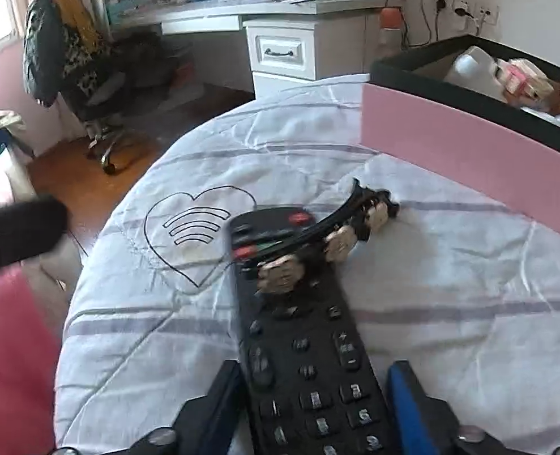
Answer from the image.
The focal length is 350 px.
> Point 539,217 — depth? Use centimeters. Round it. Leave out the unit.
16
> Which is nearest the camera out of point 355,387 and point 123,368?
point 355,387
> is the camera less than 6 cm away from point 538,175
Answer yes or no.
no
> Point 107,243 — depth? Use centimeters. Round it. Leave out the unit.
18
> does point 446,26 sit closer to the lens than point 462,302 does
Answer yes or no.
no
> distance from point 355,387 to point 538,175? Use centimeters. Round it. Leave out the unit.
15
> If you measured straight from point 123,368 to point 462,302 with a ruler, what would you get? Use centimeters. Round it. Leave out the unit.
14
